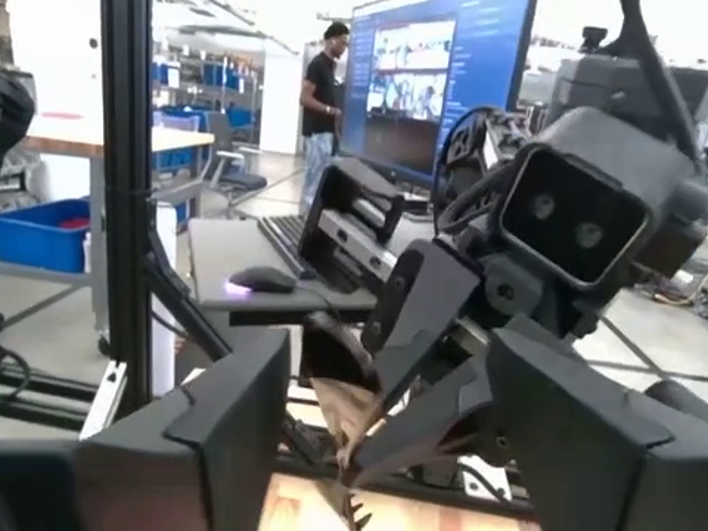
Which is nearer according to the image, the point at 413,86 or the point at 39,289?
the point at 413,86

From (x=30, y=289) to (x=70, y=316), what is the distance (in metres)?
0.445

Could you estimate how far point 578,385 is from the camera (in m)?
0.077

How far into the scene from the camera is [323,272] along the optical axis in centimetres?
23.5

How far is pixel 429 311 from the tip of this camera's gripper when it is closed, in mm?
57

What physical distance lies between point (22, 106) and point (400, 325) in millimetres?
666

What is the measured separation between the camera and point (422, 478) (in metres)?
0.542

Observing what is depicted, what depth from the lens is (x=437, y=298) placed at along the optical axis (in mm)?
165

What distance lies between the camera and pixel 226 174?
415.9cm

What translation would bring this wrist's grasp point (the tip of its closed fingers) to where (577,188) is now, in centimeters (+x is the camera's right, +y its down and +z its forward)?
(6.4, -4.4, 4.6)

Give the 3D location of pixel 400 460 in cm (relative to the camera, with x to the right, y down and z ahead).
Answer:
(1.4, 5.8, 14.1)

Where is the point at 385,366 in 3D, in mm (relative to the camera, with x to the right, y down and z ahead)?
(10, 32, 153)

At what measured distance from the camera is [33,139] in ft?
5.793

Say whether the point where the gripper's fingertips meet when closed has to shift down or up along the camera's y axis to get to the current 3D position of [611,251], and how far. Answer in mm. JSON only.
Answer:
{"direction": "up", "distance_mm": 24}

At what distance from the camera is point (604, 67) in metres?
0.191

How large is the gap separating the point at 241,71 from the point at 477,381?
5.511 meters

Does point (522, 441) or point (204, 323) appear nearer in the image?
point (522, 441)

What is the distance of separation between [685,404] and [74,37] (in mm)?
4548

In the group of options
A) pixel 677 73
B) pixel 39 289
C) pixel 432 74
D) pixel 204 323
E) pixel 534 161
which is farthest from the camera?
pixel 39 289

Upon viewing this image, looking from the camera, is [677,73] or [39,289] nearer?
[677,73]

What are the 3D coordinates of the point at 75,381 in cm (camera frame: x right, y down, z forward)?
(-37.6, 15.7, 63.3)

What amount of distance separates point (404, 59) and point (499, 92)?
348 millimetres

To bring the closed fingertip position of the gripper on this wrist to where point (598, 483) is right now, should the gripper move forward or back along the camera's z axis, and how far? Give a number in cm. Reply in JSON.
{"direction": "back", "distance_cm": 4.1}

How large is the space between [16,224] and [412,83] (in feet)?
5.989

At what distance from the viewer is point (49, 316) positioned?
8.100 feet

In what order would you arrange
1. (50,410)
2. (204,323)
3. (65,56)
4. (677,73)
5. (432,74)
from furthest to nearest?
(65,56)
(432,74)
(50,410)
(204,323)
(677,73)

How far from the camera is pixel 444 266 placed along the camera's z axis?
0.168 metres
